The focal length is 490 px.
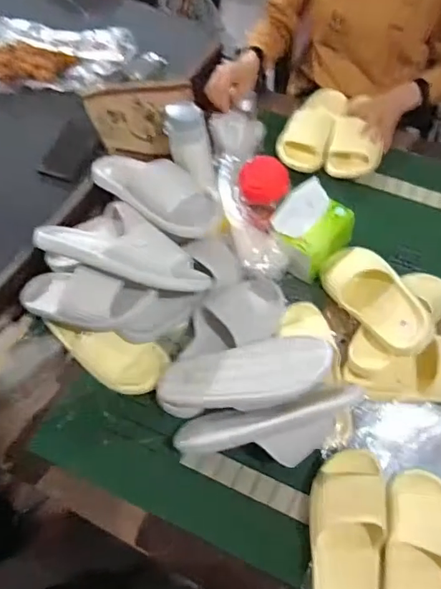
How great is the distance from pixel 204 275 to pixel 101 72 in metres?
0.498

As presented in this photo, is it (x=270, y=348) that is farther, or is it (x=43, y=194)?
(x=43, y=194)

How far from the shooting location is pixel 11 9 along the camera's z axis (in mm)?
1202

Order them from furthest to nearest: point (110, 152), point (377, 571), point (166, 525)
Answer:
point (110, 152) > point (166, 525) > point (377, 571)

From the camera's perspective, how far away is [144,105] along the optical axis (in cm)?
87.6

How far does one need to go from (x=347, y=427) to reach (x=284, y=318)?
0.210 m

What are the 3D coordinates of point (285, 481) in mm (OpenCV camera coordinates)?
(97, 278, 696)

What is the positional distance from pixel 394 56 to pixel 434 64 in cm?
9.6

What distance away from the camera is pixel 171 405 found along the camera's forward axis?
752mm

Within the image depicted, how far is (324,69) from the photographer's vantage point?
1.153 m

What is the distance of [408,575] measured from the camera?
1.918 feet

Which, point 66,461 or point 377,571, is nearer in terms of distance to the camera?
point 377,571

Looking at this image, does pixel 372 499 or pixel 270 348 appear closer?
pixel 372 499

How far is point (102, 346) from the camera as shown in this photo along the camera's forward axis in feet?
2.608

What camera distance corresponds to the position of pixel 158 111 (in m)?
0.876

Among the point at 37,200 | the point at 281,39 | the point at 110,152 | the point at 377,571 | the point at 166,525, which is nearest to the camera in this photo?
the point at 377,571

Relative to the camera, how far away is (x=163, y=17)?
4.191 feet

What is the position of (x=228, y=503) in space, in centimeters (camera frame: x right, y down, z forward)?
(1.2, 31.5, 71.4)

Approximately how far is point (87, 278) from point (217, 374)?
0.799 ft

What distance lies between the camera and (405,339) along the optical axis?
717 millimetres

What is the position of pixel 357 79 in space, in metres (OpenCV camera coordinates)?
(0.307, -0.467, 1.121)

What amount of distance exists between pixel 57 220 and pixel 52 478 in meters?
0.428

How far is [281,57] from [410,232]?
0.530 m
